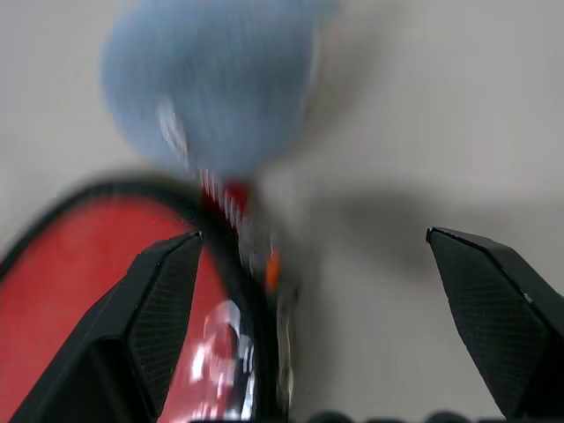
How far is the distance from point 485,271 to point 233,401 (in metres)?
0.098

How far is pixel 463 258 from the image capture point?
0.286 feet

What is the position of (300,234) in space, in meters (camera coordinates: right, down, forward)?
(0.010, 0.010, 0.145)

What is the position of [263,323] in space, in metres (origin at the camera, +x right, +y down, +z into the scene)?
(-0.005, 0.042, 0.130)

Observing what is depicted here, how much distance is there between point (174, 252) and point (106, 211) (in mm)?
111

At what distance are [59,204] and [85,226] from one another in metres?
0.024

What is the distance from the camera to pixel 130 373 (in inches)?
2.41

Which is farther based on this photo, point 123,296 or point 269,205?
point 269,205

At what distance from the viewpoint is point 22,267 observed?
0.195 m

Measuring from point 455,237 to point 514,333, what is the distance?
0.095ft

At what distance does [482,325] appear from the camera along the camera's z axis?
0.079 m

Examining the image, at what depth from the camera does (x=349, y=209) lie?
5.51 inches

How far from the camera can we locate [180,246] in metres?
0.087

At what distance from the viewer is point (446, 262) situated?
3.79 inches

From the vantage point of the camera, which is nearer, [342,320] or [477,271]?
[477,271]

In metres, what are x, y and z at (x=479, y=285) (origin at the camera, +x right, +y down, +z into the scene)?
(0.047, 0.017, 0.080)

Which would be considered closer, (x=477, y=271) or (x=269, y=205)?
(x=477, y=271)

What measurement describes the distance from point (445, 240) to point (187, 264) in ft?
0.232

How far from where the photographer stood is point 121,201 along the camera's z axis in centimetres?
16.8

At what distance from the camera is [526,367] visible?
66 millimetres
